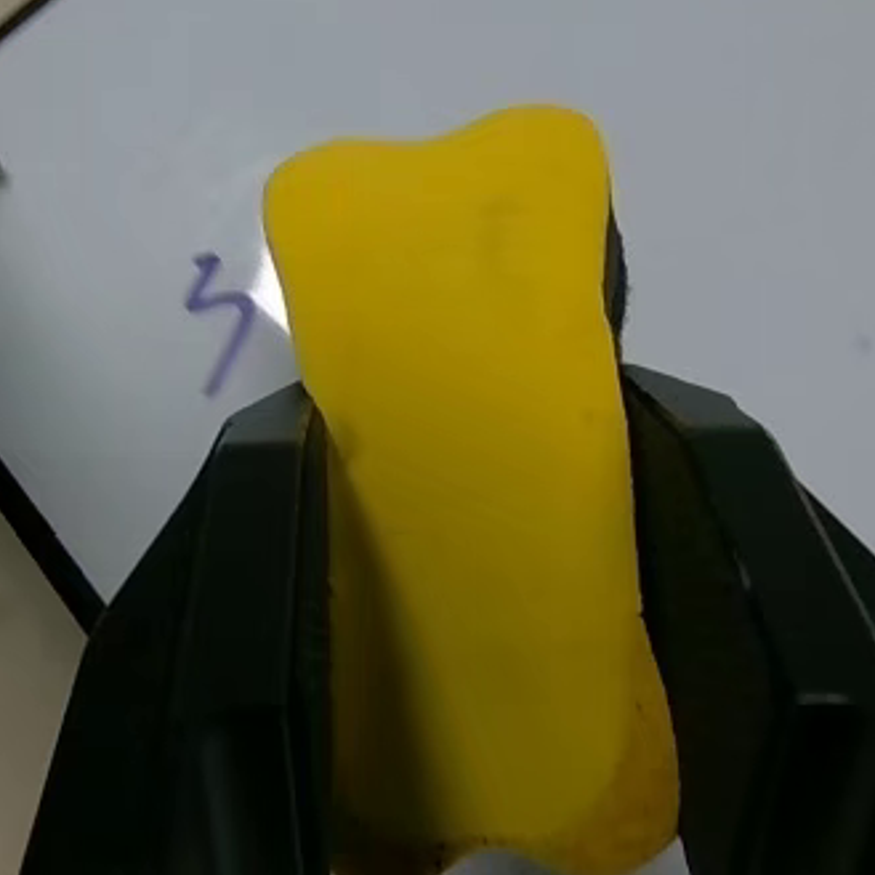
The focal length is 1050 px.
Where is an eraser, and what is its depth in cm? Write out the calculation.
Location: (461, 485)
Edges: (435, 140), (508, 849)
Span in the image = √((508 - 435)² + (849 - 140)²) = 713 px
True span ≈ 6.2 cm
Distance from the camera = focal length · true span / span in the image = 1050 · 6.2 / 713 = 9.1 cm
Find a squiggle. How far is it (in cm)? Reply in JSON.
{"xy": [243, 325], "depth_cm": 16.0}
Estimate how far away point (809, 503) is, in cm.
7.2
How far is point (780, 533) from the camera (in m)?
0.069
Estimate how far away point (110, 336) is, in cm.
16.4
